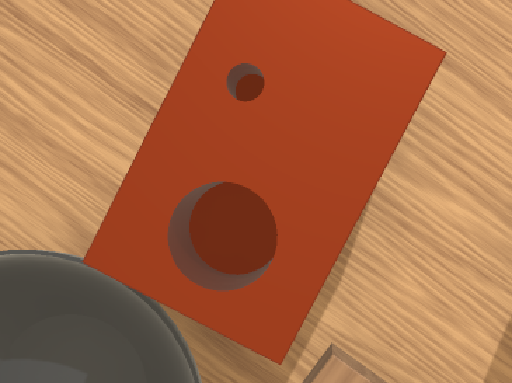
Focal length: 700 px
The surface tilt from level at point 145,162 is 0 degrees.
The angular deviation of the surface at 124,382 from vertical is 90 degrees.
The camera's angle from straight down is 5 degrees.
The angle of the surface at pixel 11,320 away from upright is 50 degrees.
